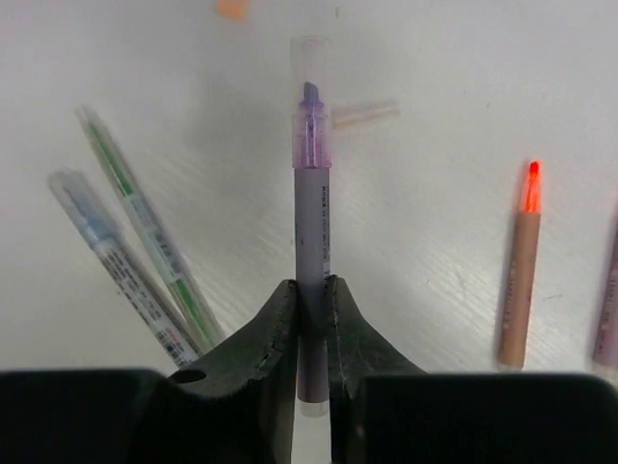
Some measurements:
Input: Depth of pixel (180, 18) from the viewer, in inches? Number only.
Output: 9.3
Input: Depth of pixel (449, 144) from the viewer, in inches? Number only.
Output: 8.9
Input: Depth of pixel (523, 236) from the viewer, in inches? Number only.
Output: 8.6
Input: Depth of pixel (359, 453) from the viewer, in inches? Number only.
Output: 1.3
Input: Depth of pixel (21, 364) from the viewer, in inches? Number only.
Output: 9.2
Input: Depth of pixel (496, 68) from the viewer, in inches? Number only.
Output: 8.9
